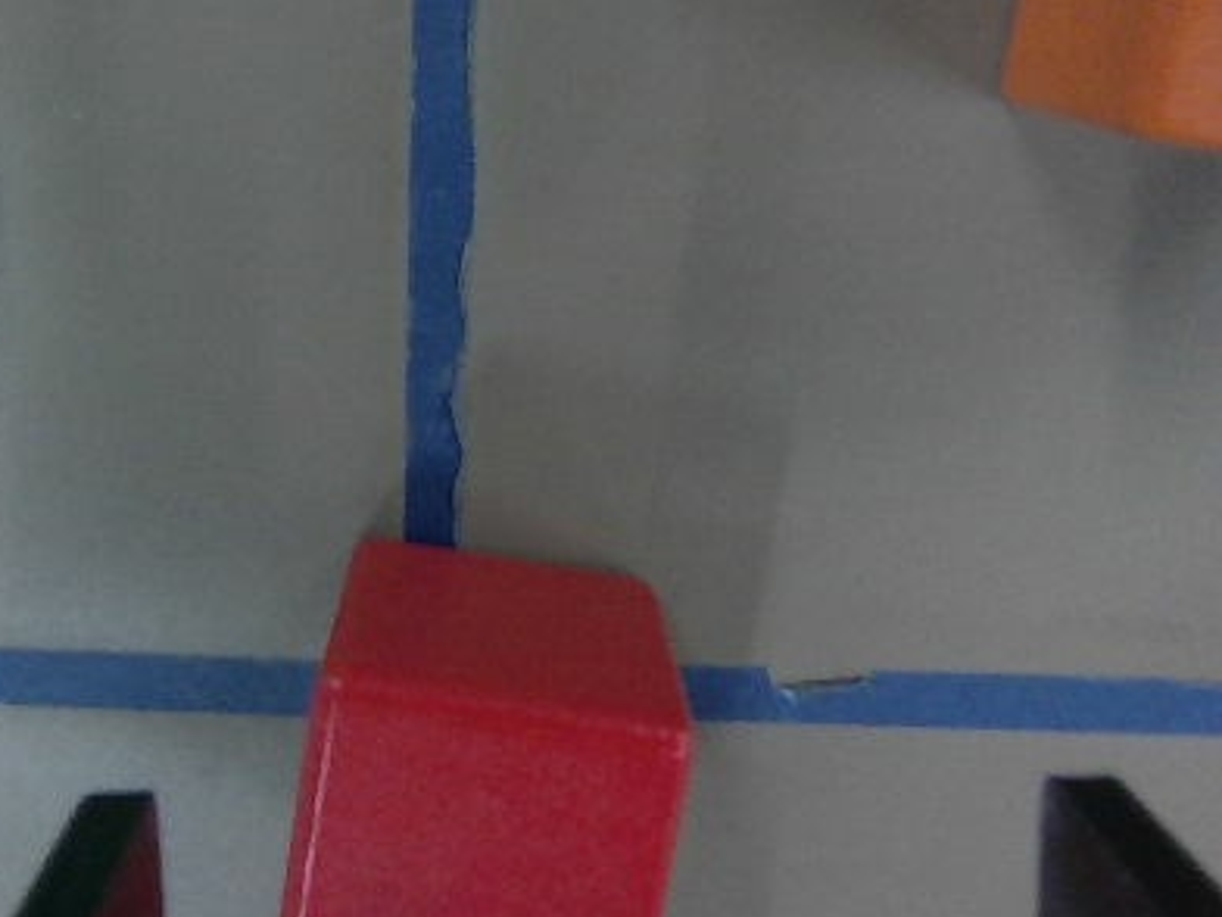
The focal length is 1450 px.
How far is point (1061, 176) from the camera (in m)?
0.216
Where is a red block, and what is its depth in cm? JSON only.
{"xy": [500, 722], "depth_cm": 18.4}
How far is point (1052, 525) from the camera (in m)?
0.227
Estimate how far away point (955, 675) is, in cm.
23.3
